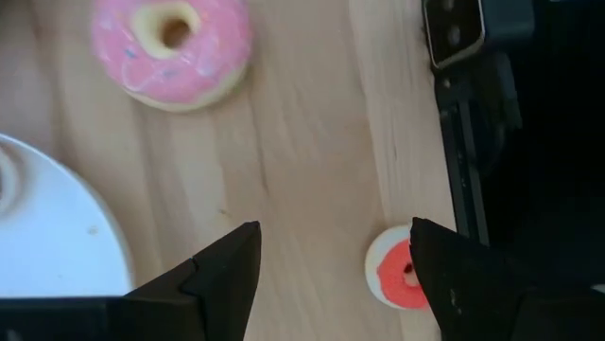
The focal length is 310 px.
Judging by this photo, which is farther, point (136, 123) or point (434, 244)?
point (136, 123)

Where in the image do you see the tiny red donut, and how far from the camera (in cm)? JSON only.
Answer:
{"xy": [403, 275], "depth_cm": 18.5}

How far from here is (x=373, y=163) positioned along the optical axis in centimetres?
20.0

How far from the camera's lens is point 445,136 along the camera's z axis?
0.202m

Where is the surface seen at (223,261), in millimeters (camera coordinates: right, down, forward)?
(-20, 21, 73)

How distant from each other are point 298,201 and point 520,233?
155mm

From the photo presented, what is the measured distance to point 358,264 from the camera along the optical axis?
0.201 metres

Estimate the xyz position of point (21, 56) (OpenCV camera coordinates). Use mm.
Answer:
(-171, -70, 183)

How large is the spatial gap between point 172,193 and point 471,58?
0.190 m

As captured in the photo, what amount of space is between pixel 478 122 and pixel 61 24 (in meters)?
0.269

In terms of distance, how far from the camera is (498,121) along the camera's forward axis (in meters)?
0.199

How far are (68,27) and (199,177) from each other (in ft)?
0.396

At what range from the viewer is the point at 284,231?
0.197 metres

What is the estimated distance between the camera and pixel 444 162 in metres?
0.203

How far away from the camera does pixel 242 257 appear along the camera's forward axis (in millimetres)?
83

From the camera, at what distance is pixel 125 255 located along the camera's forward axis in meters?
0.177

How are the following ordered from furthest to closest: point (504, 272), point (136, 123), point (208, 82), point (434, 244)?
point (136, 123) → point (208, 82) → point (434, 244) → point (504, 272)
